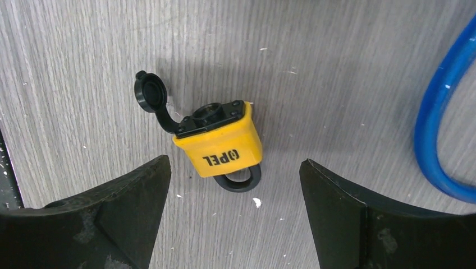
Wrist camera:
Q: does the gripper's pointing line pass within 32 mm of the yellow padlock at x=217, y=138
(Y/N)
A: Y
